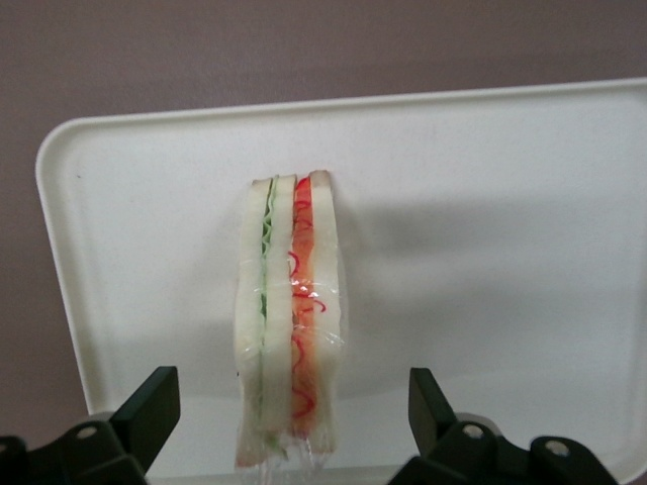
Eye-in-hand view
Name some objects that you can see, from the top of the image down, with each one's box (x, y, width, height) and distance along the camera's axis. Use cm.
white tray: [36, 80, 611, 403], 24.2 cm
wrapped sandwich: [235, 171, 108, 297], 17.2 cm

